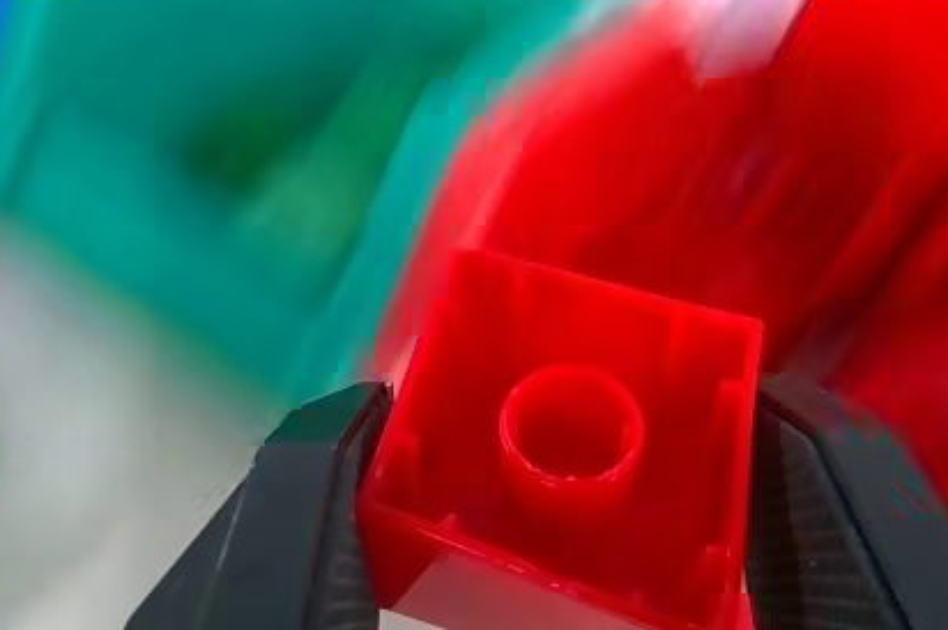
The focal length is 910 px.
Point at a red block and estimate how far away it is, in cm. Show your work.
Pixel: (555, 490)
Edges: (387, 427), (744, 517)
Size in the image = √((744 - 387)² + (517 - 427)²) = 368 px
True size ≈ 3.2 cm
Distance from the camera = focal length × true size / size in the image = 910 × 3.2 / 368 = 7.9 cm
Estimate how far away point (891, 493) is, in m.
0.070
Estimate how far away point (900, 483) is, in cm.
7.0
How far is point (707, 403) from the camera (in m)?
0.087
